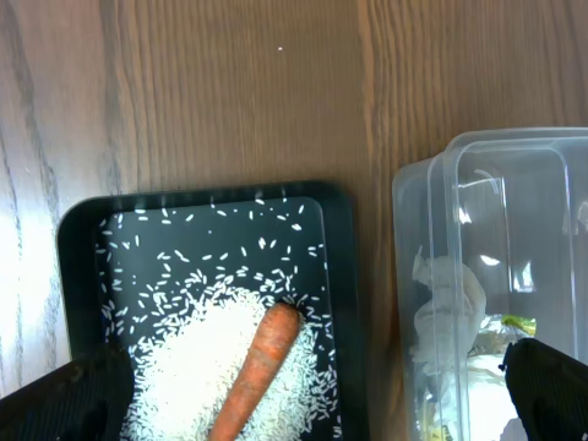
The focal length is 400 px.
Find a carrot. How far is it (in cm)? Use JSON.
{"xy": [273, 337], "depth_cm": 28.4}
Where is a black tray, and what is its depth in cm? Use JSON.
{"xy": [328, 277], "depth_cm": 32.0}
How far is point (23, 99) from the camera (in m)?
0.262
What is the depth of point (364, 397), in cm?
31.2
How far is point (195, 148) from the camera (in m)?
0.292
